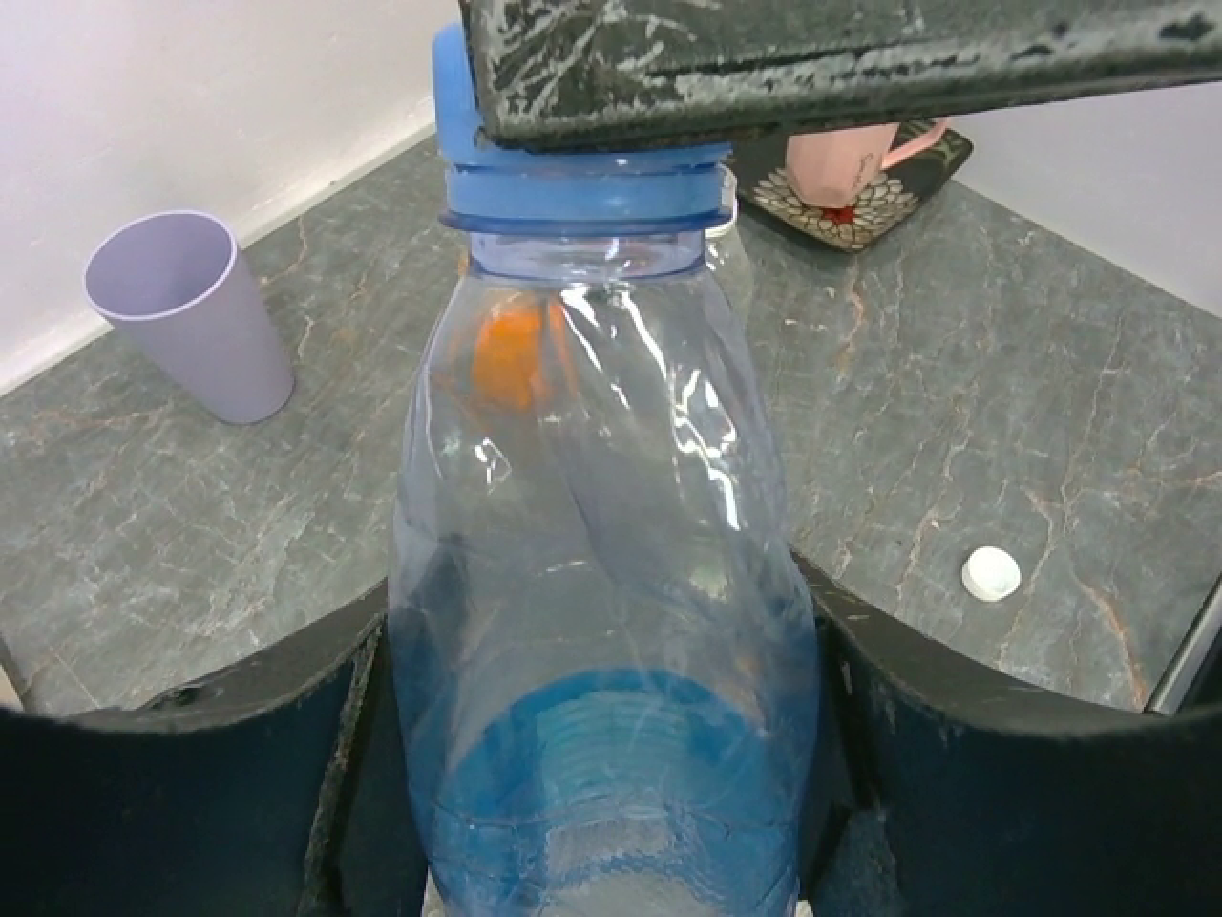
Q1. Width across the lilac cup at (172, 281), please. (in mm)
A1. About 82 mm

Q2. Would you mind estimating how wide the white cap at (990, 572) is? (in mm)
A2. About 35 mm

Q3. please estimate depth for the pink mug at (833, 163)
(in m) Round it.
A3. About 0.57 m

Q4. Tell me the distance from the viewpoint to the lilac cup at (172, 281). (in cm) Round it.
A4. About 48 cm

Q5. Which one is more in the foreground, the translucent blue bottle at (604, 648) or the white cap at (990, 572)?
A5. The translucent blue bottle

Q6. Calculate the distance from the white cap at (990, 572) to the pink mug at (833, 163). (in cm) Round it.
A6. About 33 cm

